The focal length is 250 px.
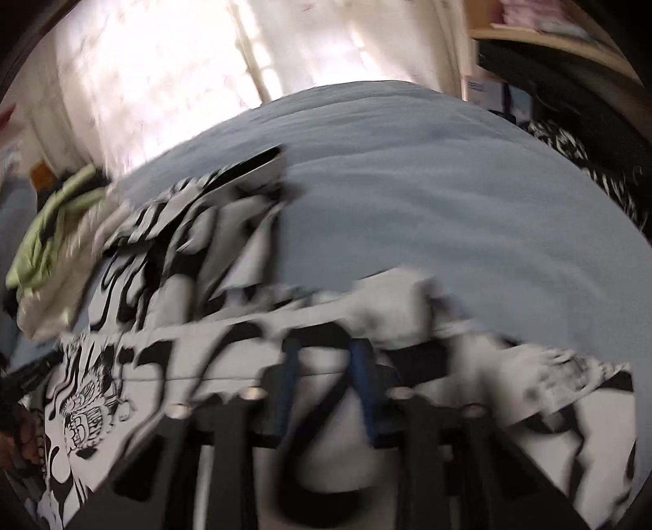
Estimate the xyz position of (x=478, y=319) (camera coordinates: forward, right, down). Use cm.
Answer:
(12.3, 8.6, 2.2)

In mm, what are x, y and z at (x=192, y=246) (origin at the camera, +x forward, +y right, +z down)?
(182, -110, -27)

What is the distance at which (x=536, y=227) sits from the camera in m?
0.16

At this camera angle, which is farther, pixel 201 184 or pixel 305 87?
pixel 305 87

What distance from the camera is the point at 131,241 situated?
0.755ft

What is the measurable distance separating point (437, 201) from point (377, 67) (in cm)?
95.6

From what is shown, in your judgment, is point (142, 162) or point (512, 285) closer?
point (512, 285)

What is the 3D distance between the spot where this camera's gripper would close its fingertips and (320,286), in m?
0.05

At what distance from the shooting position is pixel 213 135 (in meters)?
0.66

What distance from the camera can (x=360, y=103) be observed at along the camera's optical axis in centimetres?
47.9

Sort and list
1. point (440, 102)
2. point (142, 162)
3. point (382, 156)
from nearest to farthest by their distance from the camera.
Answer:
point (382, 156), point (440, 102), point (142, 162)

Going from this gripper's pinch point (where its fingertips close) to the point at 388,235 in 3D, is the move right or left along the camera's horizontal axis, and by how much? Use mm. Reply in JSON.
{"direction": "right", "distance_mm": 46}

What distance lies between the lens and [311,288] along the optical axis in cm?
17.1

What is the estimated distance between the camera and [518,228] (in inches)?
6.35

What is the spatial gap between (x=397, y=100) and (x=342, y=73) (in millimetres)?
513

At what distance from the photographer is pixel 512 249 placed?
5.93 inches

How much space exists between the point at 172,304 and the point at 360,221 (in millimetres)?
165

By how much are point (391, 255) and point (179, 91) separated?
1.19m

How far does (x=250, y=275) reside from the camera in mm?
181

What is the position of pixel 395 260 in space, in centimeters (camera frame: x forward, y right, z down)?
(16.9, 4.7, -1.4)

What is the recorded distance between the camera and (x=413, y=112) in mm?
381

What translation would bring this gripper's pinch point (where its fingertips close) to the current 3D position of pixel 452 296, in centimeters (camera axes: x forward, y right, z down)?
(0.9, 7.5, -2.7)

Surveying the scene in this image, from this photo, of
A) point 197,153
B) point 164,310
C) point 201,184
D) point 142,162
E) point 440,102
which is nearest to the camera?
point 164,310

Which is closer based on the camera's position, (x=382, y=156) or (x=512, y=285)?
(x=512, y=285)

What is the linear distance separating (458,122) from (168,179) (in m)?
0.62

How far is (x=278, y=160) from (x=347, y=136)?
7.18 inches
